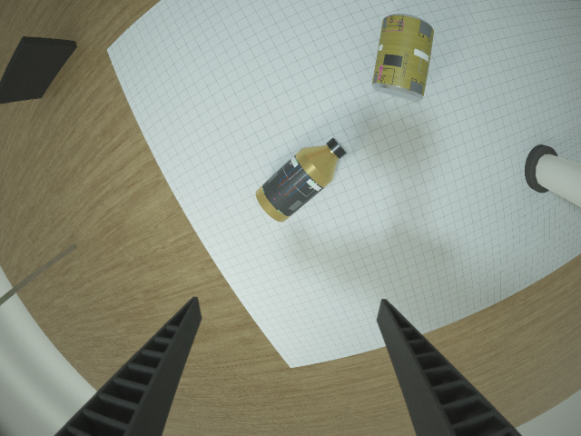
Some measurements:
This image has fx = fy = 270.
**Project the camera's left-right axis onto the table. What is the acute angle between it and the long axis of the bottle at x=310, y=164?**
44°

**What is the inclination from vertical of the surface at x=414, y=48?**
84°

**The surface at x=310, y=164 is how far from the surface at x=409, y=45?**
8.2 inches

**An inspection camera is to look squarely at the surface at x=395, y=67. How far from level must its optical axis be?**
64°

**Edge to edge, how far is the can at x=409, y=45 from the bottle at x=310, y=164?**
3.6 inches

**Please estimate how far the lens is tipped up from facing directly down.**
24°

